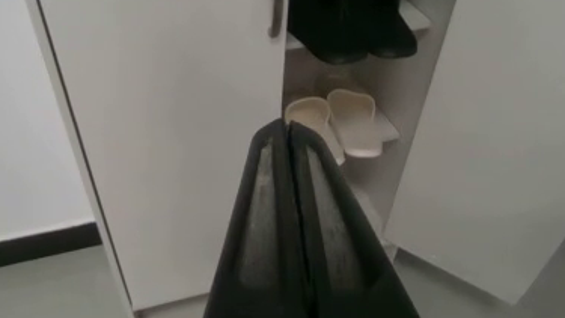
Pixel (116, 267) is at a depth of 26 in.
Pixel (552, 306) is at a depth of 40 in.
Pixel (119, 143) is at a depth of 21 in.
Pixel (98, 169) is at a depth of 21 in.
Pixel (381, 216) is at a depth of 36 in.
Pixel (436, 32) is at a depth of 26 in.
